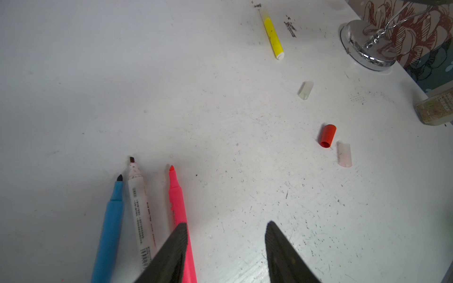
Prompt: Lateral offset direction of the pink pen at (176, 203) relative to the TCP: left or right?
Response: left

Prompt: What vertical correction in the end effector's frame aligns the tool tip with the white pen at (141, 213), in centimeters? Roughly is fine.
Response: down: 5 centimeters

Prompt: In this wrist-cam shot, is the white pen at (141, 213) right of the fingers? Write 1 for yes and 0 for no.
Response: 0

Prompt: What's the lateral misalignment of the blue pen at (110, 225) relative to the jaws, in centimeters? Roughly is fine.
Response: left: 11 centimeters

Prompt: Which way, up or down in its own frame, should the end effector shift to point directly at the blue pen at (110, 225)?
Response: down

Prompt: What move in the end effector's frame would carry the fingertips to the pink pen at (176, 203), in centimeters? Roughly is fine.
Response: left: 5 centimeters / down: 5 centimeters / forward: 7 centimeters

